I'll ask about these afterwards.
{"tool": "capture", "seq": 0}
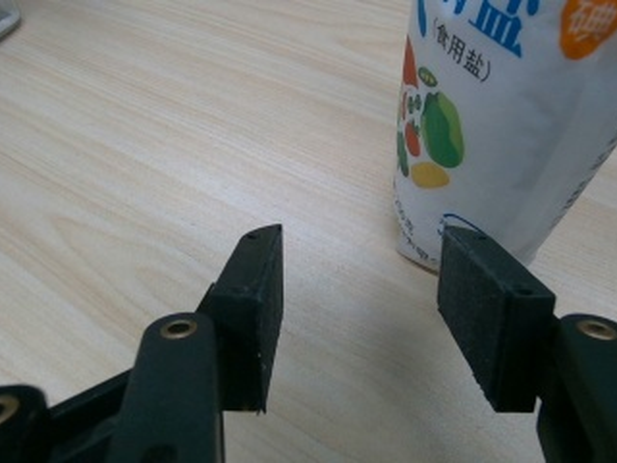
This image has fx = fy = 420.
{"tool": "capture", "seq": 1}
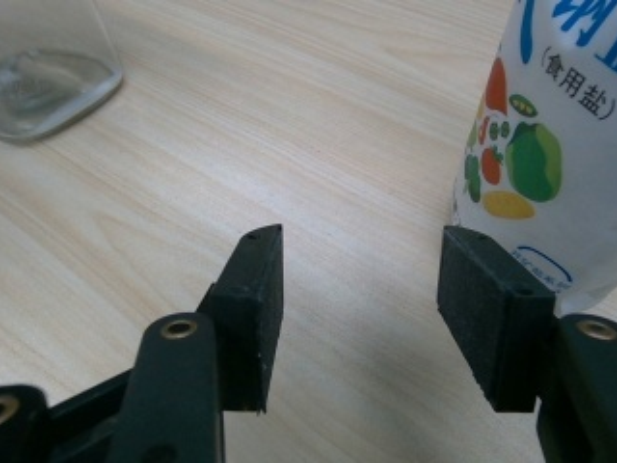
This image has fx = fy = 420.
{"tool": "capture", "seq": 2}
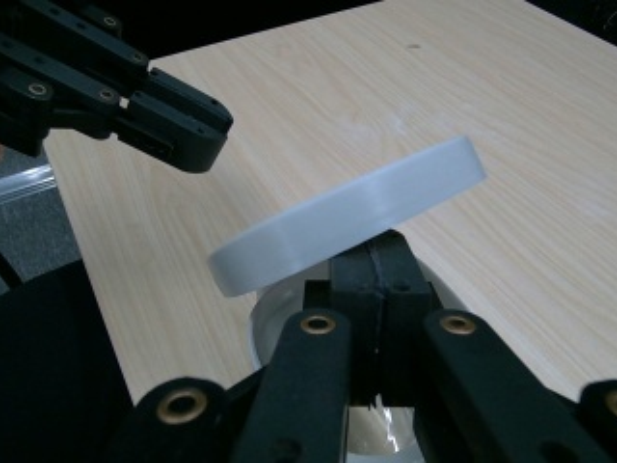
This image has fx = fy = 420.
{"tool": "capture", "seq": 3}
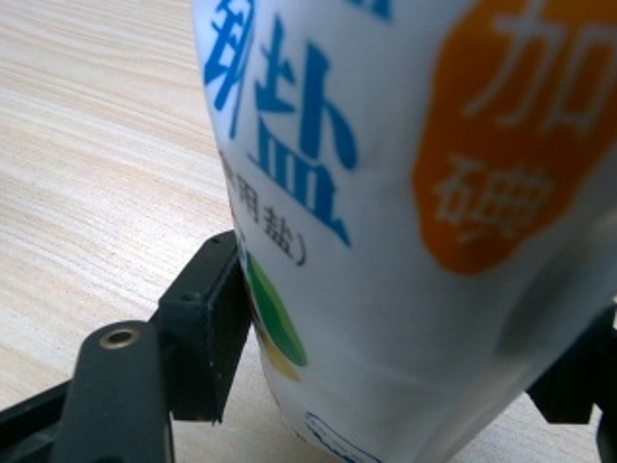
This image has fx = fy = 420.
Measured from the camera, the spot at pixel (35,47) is 24.7 cm away.
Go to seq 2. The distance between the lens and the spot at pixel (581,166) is 34.2 cm.
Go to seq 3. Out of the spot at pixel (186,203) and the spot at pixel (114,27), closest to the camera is the spot at pixel (186,203).
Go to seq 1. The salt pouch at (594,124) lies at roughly 7.9 cm from the camera.
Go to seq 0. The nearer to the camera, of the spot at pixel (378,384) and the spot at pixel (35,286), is the spot at pixel (378,384).
